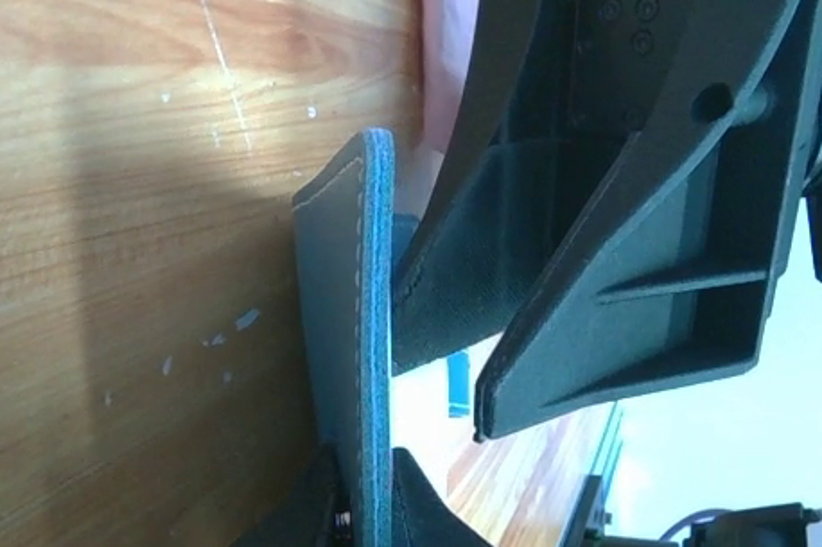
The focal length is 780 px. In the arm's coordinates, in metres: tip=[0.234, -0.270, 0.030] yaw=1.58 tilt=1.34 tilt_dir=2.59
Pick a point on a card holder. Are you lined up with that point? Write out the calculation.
Card holder: at (376, 266)
Going straight down, the gripper lands at: (258, 455)
Gap right in the picture ~ -0.054 m, ignoring height (the point only appears right of the landing spot because of the viewpoint)
Gap up in the picture ~ 0.024 m
Picture right, in the arm's axes = (cos(yaw), sin(yaw)) = (cos(1.58), sin(1.58)) = (-0.009, 1.000)
Picture up, in the arm's axes = (-sin(yaw), cos(yaw)) = (-1.000, -0.009)
Move = gap right * picture right + gap up * picture up = -0.054 * (-0.009, 1.000) + 0.024 * (-1.000, -0.009) = (-0.024, -0.054) m
Goal = tip + move = (0.234, -0.270) + (-0.024, -0.054) = (0.210, -0.324) m
Length of the move = sqrt((-0.024)**2 + (-0.054)**2) = 0.059 m
Lined up (within 0.02 m)? 0.059 >= 0.02, so no
